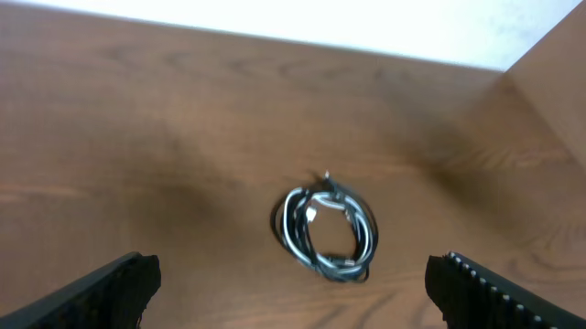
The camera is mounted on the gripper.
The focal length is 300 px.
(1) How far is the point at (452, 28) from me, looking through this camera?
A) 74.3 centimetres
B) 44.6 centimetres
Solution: A
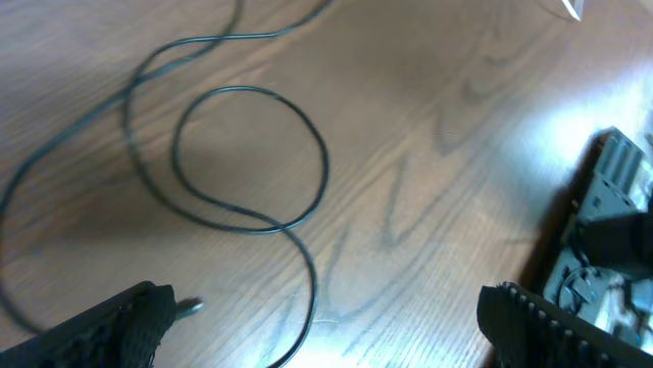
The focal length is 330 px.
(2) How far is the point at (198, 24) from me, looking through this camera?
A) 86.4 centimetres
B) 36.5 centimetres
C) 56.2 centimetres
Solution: B
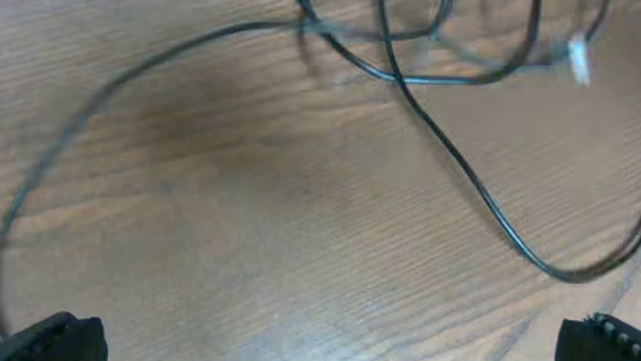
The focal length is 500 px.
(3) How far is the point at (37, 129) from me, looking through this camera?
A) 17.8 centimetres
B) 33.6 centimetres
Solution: B
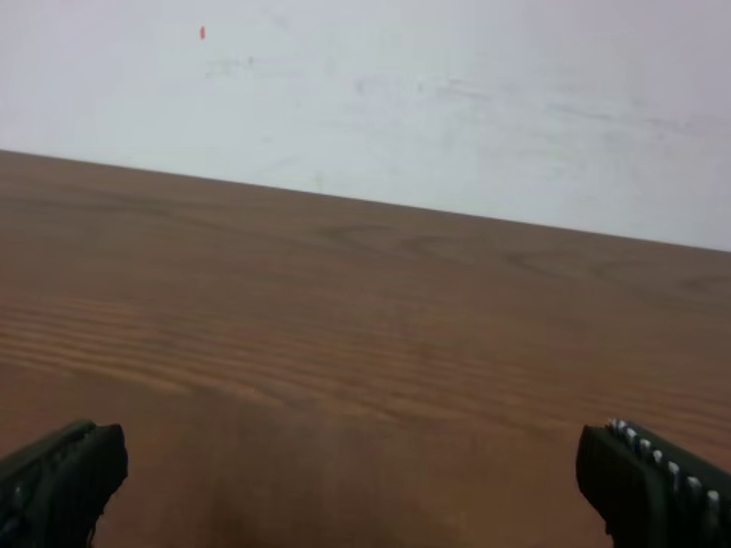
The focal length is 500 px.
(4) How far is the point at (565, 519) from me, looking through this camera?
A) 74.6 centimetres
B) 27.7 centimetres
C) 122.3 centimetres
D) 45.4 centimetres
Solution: B
